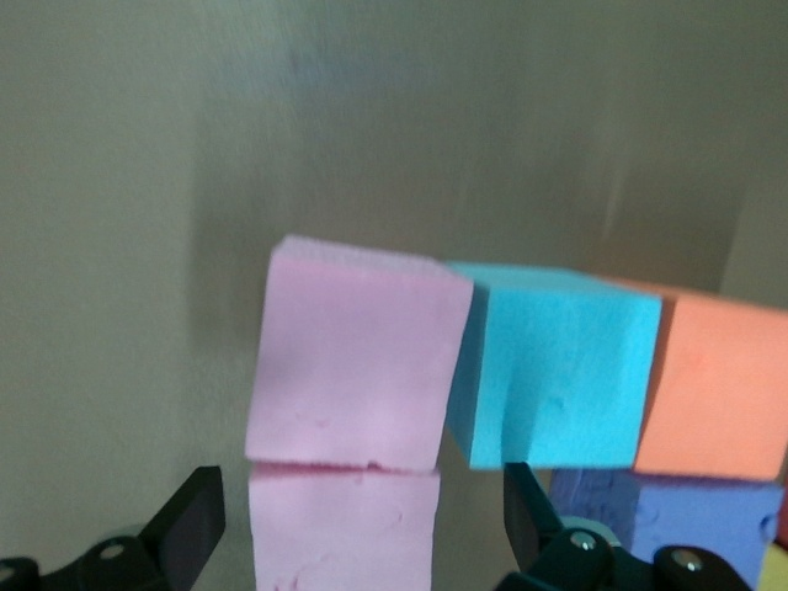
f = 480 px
Q1. How far must the arm move sideways so the gripper is aligned with the light blue block seen at [554, 371]? Measure in centimetres. Format: JSON Use signs: + is right.
A1. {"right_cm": 6.0}

Q2. Find the distance between the light blue block seen at [554, 371] and the camera. Measure in centimetres. Format: JSON
A2. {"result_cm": 14.9}

Q3. To point directly at the light blue block seen at [554, 371], which way does the arm need to shift in the wrist camera view, upward or downward? Format: JSON
A3. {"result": "up"}

